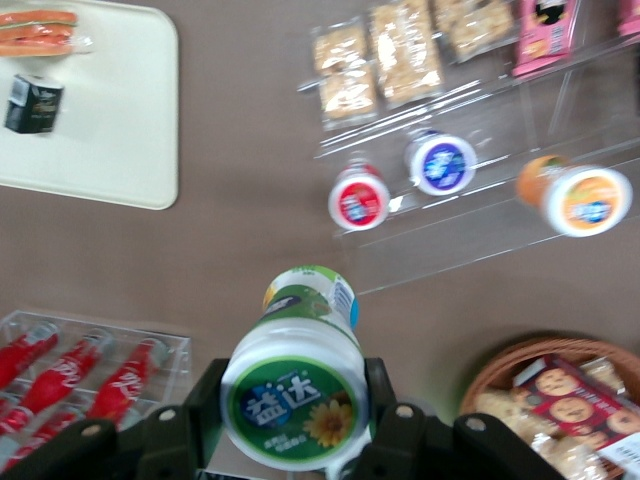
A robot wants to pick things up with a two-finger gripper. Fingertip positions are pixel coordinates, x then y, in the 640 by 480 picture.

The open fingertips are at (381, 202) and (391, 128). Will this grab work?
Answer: No

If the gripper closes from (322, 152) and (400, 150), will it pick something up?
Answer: No

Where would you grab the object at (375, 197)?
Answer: [[322, 196], [397, 197]]

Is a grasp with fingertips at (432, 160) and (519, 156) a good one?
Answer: No

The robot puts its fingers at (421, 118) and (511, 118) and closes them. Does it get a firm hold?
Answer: No

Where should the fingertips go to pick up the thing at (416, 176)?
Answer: [[409, 190], [464, 129]]

